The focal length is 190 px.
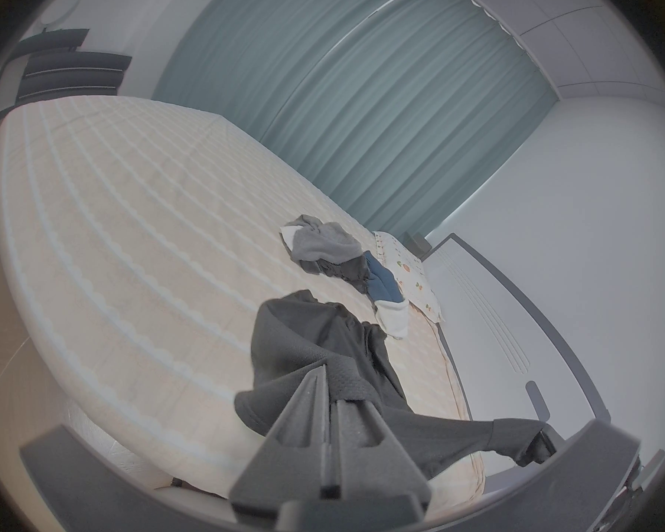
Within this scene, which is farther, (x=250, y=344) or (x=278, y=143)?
(x=278, y=143)

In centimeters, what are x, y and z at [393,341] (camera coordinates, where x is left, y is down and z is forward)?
(-19.0, 23.3, 55.6)

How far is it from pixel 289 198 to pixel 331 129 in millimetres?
1016

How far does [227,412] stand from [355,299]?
1.488ft

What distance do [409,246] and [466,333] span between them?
3.293ft

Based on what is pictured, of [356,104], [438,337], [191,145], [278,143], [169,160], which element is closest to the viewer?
[169,160]

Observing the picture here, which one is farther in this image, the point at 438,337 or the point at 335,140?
the point at 335,140

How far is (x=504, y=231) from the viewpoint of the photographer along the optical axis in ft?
3.062

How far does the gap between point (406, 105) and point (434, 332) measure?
1639 millimetres

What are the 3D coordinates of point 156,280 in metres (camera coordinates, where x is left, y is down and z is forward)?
(0.256, 0.019, 0.218)

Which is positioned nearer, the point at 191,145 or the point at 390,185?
the point at 191,145

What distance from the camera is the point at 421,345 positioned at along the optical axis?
0.673 m

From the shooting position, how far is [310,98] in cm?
126.0

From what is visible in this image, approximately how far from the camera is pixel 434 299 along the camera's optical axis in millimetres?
961

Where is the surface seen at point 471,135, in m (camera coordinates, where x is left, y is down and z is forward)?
(-1.177, -1.111, 1.229)

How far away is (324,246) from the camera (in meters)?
0.493

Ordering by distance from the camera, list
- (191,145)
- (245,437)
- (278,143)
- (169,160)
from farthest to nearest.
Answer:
1. (278,143)
2. (191,145)
3. (169,160)
4. (245,437)

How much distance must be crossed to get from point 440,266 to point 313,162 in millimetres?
1286

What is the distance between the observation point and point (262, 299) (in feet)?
1.121

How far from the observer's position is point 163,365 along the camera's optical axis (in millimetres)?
161

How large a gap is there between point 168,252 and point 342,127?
158.8 cm

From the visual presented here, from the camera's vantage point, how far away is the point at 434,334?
0.851 m

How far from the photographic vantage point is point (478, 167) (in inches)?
53.01
